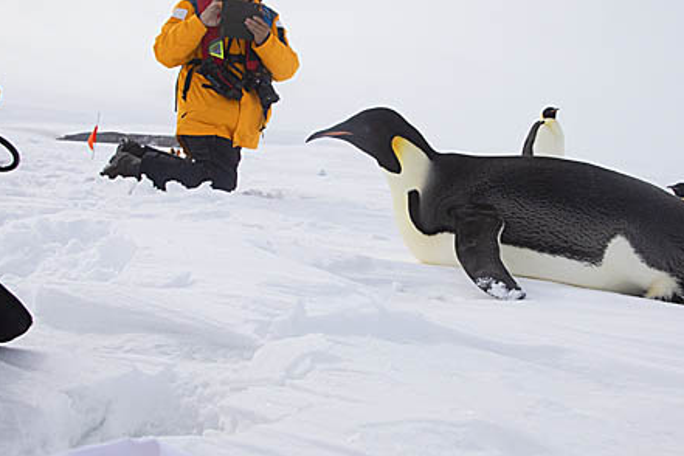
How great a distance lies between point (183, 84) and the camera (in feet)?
15.0

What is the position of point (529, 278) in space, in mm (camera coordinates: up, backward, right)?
(-192, -2417, 718)

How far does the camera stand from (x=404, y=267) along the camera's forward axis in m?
2.31

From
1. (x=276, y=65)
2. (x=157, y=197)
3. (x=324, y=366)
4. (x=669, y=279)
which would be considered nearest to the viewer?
(x=324, y=366)

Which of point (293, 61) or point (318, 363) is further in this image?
point (293, 61)

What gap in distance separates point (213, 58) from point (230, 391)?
370 cm

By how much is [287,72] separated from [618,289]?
9.48 feet

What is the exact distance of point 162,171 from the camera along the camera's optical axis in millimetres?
4568

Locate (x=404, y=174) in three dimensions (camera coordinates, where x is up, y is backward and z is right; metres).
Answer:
(0.23, -2.74, 0.27)

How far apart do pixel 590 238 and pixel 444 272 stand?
54 cm

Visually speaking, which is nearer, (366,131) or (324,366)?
(324,366)

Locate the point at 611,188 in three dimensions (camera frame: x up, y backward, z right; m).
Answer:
(0.15, -2.33, 1.01)

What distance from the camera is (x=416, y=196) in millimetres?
2675

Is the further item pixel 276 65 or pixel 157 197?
pixel 276 65

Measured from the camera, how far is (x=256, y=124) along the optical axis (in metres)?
4.71

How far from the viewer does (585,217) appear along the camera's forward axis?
2280 millimetres

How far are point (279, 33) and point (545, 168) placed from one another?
2.62 m

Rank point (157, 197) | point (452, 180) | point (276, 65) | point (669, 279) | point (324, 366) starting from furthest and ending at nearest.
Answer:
point (276, 65) → point (157, 197) → point (452, 180) → point (669, 279) → point (324, 366)

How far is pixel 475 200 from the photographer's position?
2497mm

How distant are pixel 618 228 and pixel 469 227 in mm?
530

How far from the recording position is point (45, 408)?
0.95 meters

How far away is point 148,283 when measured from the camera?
1769 millimetres

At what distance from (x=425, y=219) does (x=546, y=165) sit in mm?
526
